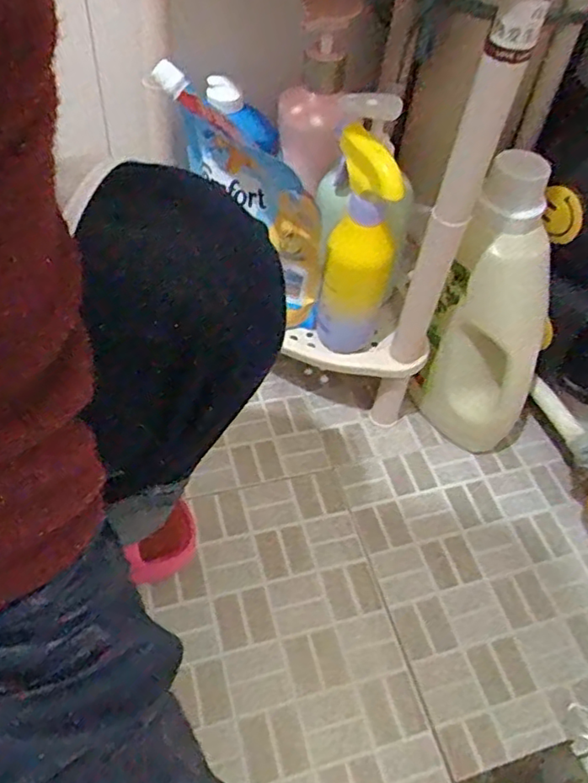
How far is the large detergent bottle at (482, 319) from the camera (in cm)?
56.6
